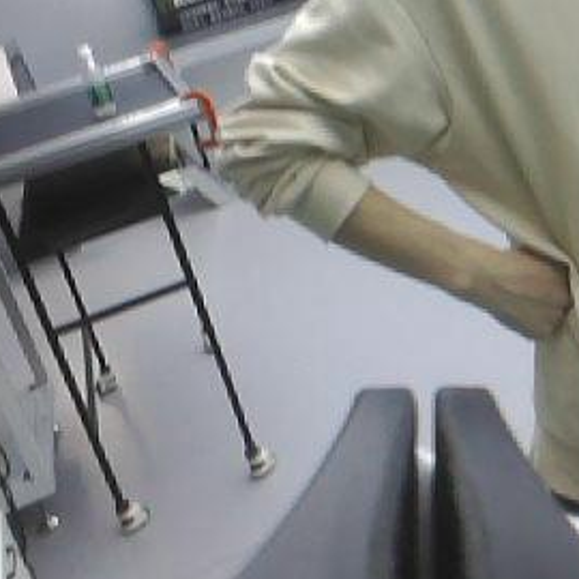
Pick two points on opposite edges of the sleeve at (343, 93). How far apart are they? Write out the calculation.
Real span ≈ 21.8 cm
Opposite edges: (242, 195), (414, 24)
Apparent span = √((414 − 242)² + (195 − 24)²) = 243 px
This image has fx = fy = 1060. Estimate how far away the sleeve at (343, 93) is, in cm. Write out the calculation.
Distance = focal length × real span / apparent span = 1060 × 21.8 / 243 = 95.1 cm
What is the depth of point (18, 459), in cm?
327.4
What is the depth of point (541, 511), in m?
0.090
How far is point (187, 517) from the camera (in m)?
2.964
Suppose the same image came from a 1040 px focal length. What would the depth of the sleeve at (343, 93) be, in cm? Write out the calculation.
Distance = focal length × real span / apparent span = 1040 × 21.8 / 243 = 93.3 cm
